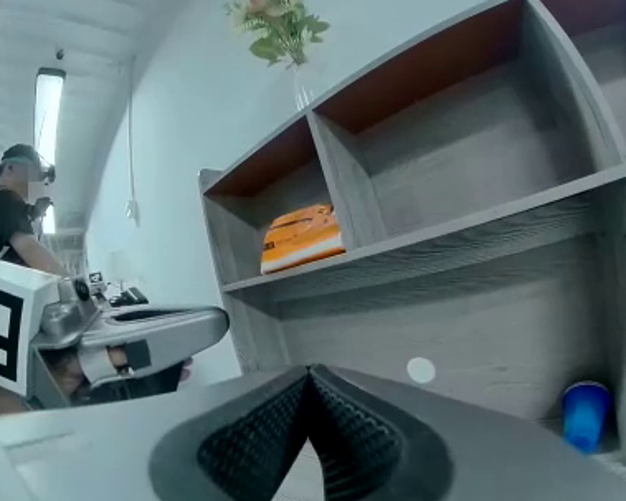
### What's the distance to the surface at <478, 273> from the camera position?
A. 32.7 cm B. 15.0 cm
A

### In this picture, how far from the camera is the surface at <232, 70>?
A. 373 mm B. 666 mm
B

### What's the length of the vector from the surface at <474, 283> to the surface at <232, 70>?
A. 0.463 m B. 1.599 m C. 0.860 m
C

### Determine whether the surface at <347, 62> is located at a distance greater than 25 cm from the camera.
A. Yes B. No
A

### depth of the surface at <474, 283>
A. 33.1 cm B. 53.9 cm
A

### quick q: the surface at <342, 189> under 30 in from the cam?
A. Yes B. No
A

